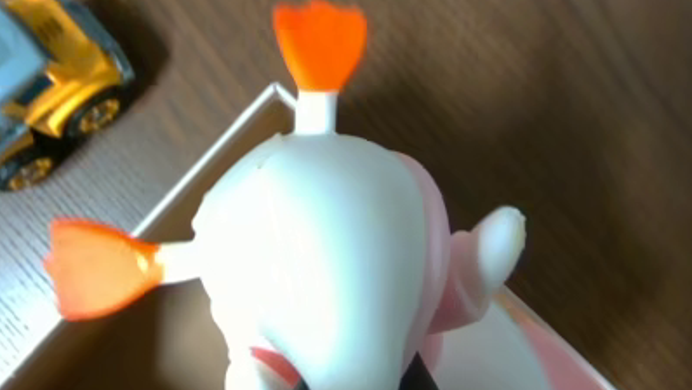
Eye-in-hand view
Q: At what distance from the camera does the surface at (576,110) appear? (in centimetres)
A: 29.8 cm.
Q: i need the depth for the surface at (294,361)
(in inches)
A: 3.1 in.
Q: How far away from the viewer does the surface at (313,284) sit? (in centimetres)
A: 7.5 cm.
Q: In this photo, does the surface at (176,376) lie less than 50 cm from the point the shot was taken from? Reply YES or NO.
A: YES.
